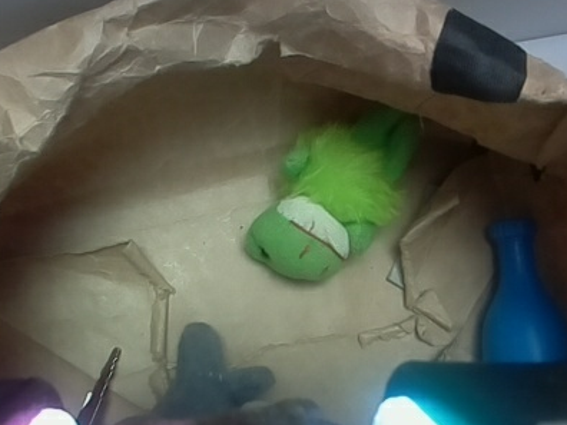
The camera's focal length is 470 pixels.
| farther from camera (the spot at pixel (68, 272) vs the spot at pixel (42, 80)) | spot at pixel (68, 272) |
| the spot at pixel (388, 236) camera range (centimetres) | 20 |
| camera range to the spot at pixel (198, 272) (centimetres) | 18 |
| camera range to the spot at pixel (338, 145) (centimetres) | 17 |
